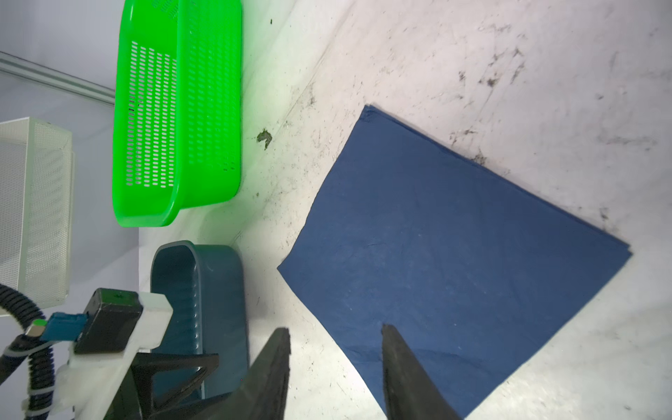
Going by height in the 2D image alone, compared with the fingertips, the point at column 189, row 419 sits lower.
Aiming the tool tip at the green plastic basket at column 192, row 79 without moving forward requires 158 millimeters to the left and 85 millimeters up.
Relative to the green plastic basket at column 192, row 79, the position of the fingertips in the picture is lower.
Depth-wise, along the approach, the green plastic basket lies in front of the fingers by 245 millimeters.
